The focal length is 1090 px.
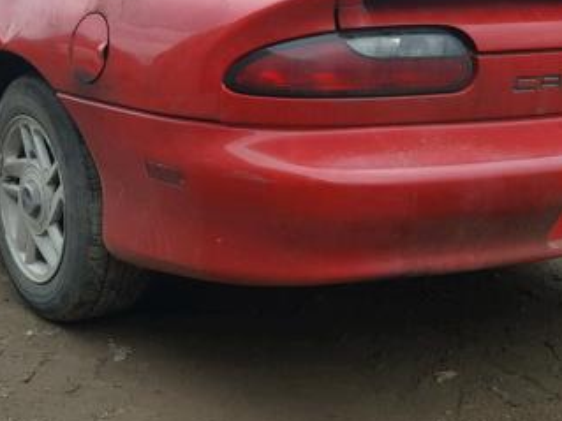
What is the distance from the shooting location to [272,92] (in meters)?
2.26

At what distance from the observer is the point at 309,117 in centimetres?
227

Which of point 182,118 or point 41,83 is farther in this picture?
point 41,83

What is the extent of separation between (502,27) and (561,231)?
492 millimetres

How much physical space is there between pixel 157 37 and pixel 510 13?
0.79m

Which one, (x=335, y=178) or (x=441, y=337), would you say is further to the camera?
(x=441, y=337)

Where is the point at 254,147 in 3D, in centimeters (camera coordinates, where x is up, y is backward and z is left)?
(13, -226, 6)

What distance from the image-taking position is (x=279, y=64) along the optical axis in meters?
2.25

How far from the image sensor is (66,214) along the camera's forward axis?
2.80 metres

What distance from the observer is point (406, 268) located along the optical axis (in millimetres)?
2338

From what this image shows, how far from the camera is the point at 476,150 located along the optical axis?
2350mm

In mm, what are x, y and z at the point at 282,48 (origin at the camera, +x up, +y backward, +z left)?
(338, -2250, -4)

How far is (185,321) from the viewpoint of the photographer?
3.07m

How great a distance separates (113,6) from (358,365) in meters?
1.11

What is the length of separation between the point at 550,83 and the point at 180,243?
0.92 metres

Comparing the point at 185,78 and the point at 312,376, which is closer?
the point at 185,78

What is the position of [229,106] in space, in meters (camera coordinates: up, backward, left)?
(0.22, -2.27, 0.11)

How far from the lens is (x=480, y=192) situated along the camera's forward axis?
2.31 m

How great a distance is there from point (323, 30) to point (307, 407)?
0.92m

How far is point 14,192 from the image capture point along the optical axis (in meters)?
3.12

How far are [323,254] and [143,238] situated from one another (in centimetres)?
47
